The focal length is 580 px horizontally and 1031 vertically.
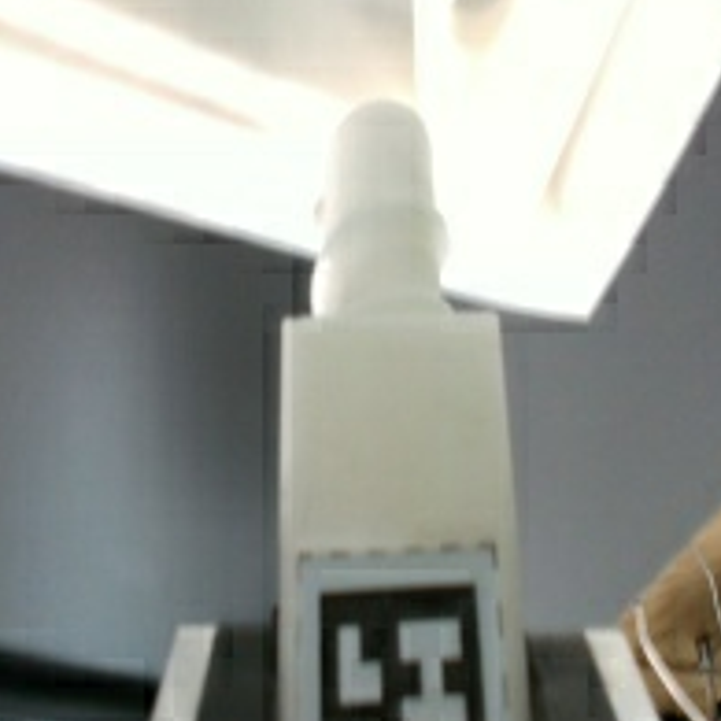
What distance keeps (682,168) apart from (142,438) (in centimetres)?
21.3

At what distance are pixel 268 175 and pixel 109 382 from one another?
12.0cm

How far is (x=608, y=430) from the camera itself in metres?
0.258

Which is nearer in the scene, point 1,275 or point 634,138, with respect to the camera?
point 634,138

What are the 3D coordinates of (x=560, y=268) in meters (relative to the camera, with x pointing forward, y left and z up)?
(0.162, -0.055, 0.014)

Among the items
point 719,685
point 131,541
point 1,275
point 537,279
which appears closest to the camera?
point 537,279

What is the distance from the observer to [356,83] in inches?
6.35

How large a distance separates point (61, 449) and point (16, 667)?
17.5 centimetres

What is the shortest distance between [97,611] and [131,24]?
24.8 cm

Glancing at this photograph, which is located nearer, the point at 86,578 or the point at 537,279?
the point at 537,279

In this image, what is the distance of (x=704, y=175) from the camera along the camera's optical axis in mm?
188

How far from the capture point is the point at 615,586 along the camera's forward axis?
337mm

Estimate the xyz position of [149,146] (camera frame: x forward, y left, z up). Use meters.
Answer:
(0.143, 0.052, 0.030)

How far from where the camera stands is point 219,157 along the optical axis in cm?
14.4

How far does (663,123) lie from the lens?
0.454 ft

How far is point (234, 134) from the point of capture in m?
0.141

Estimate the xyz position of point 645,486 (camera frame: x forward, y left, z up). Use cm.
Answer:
(28.2, -13.6, -3.4)

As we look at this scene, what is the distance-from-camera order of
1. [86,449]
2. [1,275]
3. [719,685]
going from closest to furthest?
[1,275], [86,449], [719,685]

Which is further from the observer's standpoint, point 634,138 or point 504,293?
point 504,293

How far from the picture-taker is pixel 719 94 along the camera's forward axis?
17.3cm

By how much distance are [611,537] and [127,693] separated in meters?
0.316

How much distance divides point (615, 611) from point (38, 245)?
32.5 centimetres

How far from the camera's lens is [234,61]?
0.154 m
